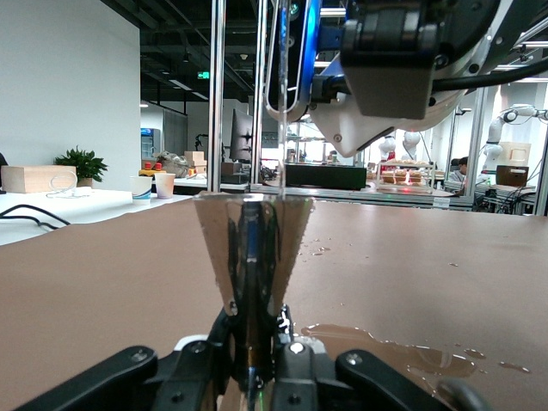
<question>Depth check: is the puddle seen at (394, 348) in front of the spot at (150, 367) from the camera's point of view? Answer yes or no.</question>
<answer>no</answer>
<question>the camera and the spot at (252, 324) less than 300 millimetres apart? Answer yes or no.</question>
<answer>yes</answer>
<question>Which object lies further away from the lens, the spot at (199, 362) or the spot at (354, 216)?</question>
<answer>spot at (354, 216)</answer>
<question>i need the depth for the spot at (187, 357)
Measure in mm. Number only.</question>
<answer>112</answer>
